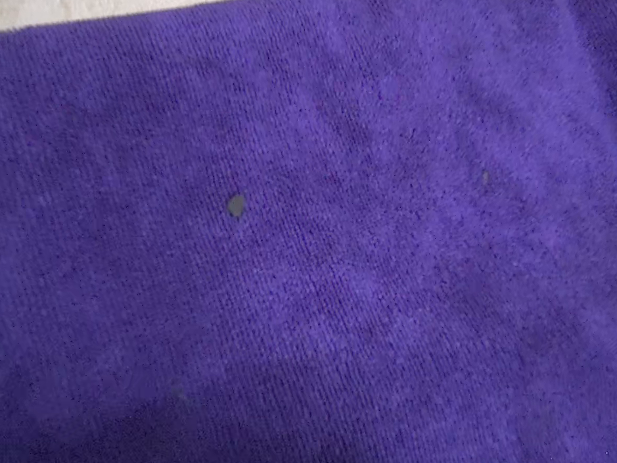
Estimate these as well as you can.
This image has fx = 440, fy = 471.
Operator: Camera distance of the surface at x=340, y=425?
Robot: 11 cm
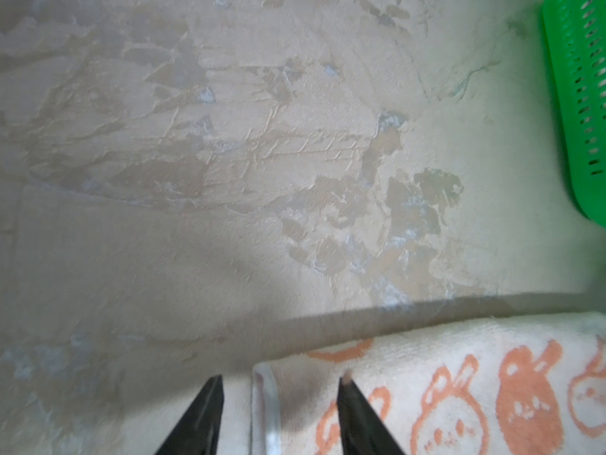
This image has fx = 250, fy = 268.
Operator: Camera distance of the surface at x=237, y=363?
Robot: 12 cm
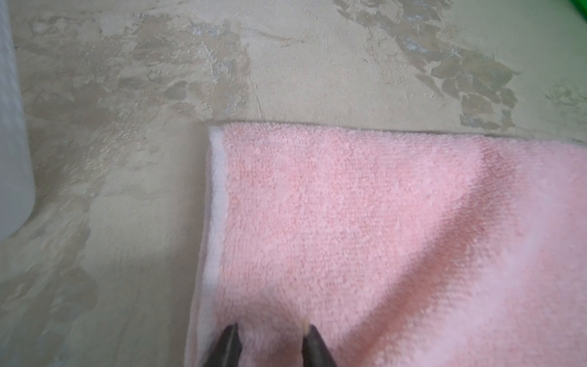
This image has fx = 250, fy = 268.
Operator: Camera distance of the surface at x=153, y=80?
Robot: 14 cm
